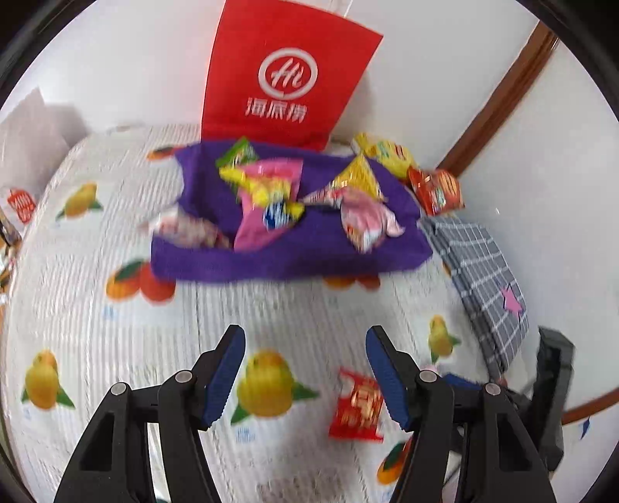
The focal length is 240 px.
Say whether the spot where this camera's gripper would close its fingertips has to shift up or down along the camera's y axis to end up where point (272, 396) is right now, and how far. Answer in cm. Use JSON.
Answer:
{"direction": "down", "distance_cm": 8.0}

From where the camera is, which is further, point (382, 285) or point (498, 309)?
point (498, 309)

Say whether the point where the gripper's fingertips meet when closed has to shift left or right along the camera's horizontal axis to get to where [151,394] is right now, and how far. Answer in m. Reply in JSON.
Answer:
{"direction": "left", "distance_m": 0.056}

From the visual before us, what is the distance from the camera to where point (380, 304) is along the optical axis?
28.5 cm

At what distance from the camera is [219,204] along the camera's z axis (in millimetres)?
278

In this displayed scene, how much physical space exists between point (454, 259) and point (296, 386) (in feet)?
1.124

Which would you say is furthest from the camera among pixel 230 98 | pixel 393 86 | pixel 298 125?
pixel 393 86

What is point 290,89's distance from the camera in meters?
0.278

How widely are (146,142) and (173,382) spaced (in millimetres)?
428

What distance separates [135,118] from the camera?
0.314 meters

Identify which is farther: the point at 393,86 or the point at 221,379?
the point at 393,86

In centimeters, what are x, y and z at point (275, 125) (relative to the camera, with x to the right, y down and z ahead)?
(-4.7, -23.1, 33.4)

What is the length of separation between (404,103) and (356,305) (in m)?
0.497

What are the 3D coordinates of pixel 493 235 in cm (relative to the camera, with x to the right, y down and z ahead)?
(55.2, -9.7, 52.7)

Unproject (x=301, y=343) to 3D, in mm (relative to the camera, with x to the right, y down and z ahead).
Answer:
(-3, 74, 228)

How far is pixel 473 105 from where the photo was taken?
0.419 metres

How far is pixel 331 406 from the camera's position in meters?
0.201

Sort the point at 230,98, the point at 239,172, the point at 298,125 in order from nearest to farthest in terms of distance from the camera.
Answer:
the point at 239,172 → the point at 230,98 → the point at 298,125

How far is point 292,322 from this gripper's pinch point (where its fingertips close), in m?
0.109

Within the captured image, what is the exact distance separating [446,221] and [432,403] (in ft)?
1.497

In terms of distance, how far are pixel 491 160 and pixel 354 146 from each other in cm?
44.4

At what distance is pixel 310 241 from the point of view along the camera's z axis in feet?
0.967

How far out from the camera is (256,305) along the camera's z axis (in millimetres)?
234

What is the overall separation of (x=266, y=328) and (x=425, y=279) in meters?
0.258

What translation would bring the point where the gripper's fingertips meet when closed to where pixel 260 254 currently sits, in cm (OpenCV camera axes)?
(-4.2, -4.8, 9.3)

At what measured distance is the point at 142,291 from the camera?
19.7cm

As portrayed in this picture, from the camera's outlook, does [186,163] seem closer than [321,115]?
Yes
